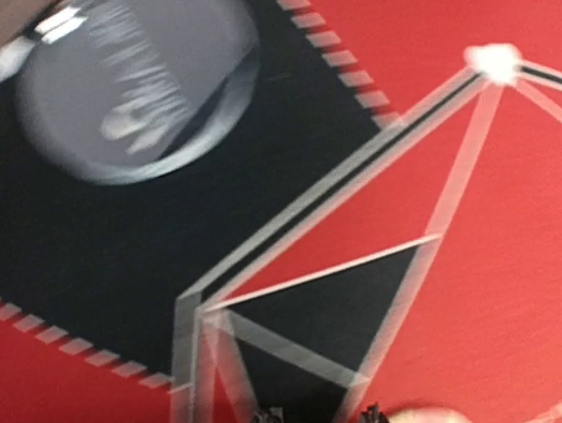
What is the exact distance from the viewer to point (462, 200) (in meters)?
0.107

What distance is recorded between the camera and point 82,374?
9.5cm

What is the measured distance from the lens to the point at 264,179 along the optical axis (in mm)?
104

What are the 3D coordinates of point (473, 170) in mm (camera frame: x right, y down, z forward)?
(54, -12, 108)

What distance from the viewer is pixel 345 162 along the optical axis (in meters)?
0.106

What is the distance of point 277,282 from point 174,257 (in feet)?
0.085

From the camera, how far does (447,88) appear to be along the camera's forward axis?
11.1 centimetres

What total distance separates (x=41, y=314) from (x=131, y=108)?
0.059m

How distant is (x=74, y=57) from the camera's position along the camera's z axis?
101 millimetres

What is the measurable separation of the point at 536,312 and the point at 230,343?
0.087 meters

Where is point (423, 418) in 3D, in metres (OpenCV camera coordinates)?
(0.037, 0.055, 0.097)

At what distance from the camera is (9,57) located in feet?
0.349

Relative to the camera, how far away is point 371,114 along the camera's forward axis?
0.109 m

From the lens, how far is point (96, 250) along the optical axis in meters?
0.100

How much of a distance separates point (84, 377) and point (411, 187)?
100mm

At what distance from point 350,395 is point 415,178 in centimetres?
5.9

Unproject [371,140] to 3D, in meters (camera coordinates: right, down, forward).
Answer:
(0.024, -0.019, 0.108)

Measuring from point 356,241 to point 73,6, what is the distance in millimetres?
106
